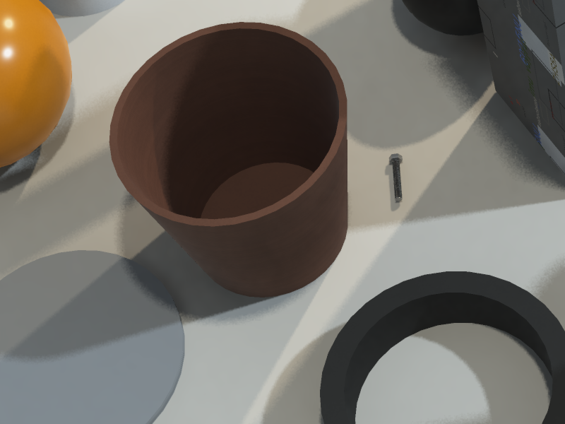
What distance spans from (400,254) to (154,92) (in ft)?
0.377

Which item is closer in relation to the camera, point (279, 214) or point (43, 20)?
point (279, 214)

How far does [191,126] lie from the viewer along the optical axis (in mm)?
816

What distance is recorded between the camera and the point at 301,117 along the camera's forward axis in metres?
0.814

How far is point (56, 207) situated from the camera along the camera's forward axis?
2.813ft

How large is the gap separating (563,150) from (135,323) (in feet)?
0.588

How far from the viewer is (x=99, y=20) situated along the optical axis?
35.60 inches

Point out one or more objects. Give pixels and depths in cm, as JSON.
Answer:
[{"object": "cup", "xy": [240, 153], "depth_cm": 83.7}]

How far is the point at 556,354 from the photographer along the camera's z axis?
75.0 cm

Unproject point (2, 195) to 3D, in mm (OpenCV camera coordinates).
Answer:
(-117, -7, 866)

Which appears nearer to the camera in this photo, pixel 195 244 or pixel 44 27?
pixel 195 244

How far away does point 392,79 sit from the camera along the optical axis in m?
0.857

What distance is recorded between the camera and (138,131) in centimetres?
79.0

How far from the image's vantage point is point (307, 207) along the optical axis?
29.75 inches

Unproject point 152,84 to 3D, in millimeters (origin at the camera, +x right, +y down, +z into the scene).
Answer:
(-49, -49, 791)

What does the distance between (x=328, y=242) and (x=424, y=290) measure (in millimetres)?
46

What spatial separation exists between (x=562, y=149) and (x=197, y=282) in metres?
0.153
